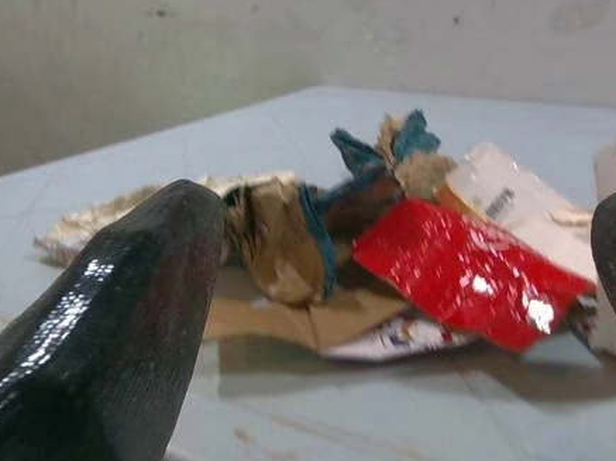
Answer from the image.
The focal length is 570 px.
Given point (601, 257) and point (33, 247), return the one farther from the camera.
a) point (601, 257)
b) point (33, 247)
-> b
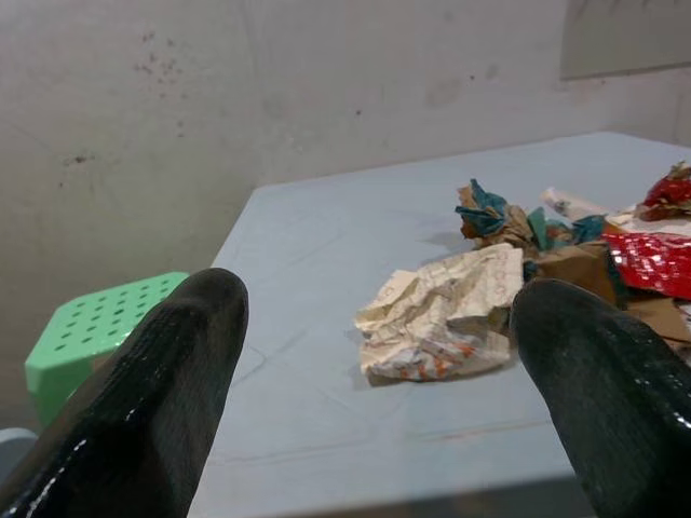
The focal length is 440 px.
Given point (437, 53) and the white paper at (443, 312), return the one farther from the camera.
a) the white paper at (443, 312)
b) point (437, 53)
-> b
